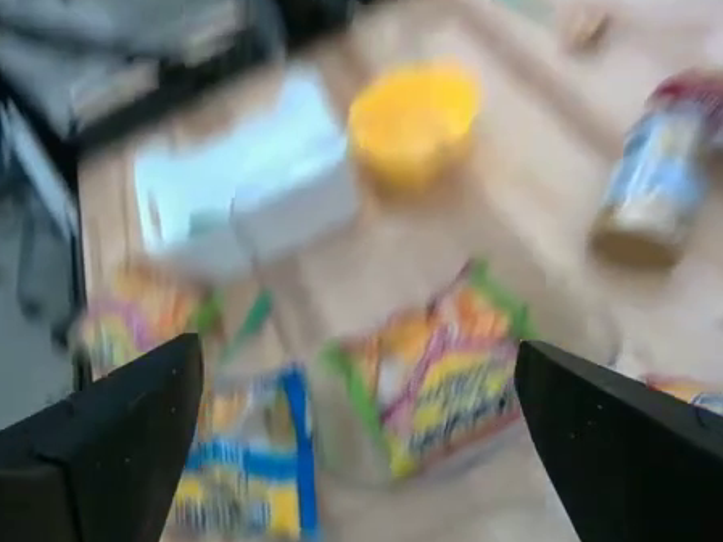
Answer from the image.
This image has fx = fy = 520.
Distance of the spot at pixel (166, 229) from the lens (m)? Maybe 0.50 m.
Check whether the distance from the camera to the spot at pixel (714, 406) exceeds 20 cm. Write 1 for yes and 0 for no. 1
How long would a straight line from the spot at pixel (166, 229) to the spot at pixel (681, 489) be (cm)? Looks like 50 cm.
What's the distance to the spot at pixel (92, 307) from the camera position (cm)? The depth is 48 cm.
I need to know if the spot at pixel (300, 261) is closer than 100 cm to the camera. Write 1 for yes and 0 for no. 1
